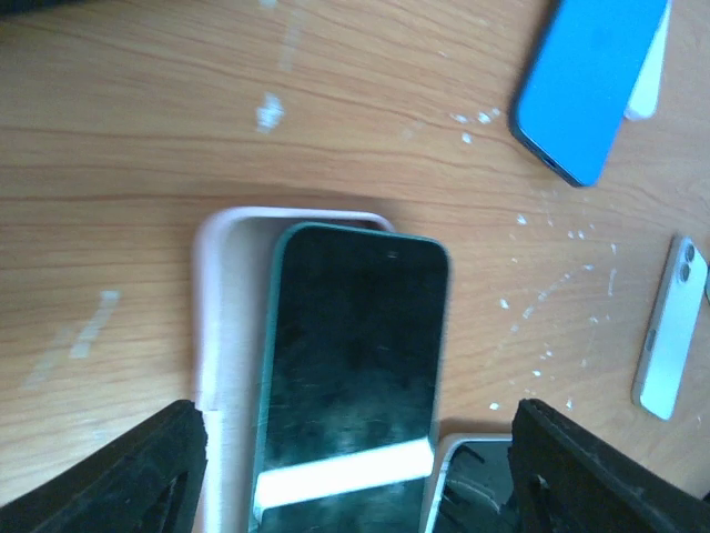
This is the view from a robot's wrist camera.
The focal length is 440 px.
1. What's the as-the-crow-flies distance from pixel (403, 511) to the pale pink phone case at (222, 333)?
about 10.0 cm
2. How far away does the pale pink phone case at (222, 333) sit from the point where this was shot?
about 13.7 cm
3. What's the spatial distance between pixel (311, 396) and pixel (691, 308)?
about 38.6 cm
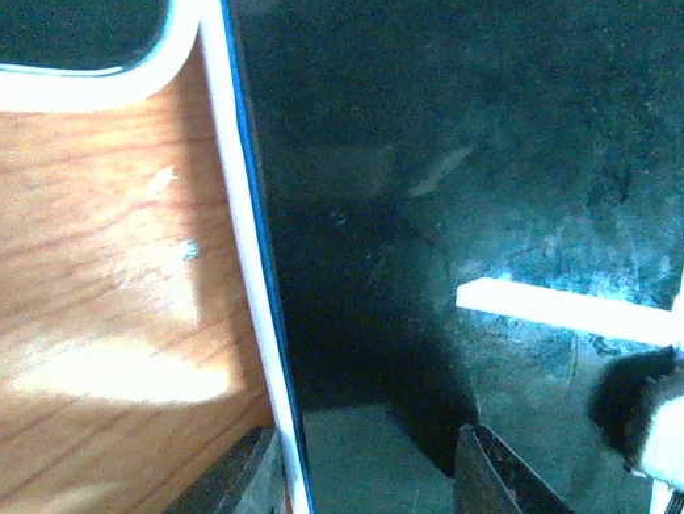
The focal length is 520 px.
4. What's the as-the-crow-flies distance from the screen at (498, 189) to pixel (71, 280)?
about 6.8 cm
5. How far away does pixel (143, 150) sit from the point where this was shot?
about 7.3 cm
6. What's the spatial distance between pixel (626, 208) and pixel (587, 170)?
about 1.2 cm
